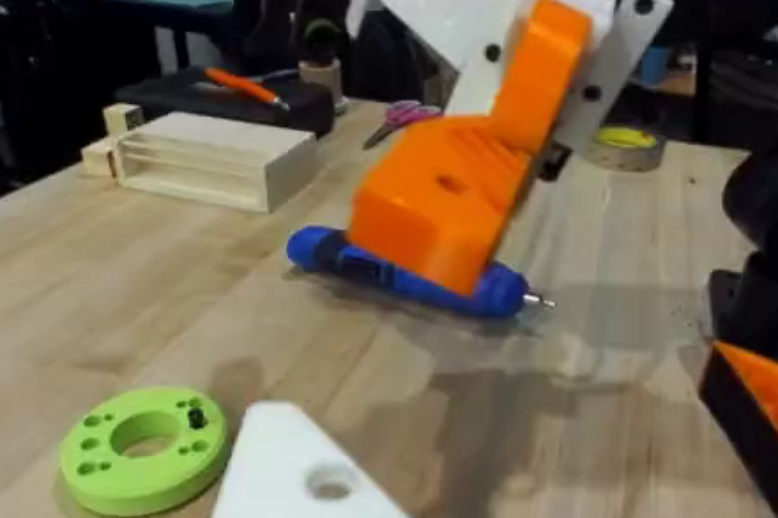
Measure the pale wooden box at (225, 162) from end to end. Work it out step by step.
Real span ≈ 21.0 cm
Edge pixels: (115, 146), (312, 176)
Span in pixels = √((312 - 115)² + (176 - 146)²) = 199 px
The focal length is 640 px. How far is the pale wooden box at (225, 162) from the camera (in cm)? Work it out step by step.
Depth = focal length · real span / span in pixels = 640 · 21.0 / 199 = 67.5 cm
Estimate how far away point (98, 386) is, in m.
0.426
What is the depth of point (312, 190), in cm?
71.3
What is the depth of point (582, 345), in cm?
48.4
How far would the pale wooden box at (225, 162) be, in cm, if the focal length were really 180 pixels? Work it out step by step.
Depth = focal length · real span / span in pixels = 180 · 21.0 / 199 = 19.0 cm
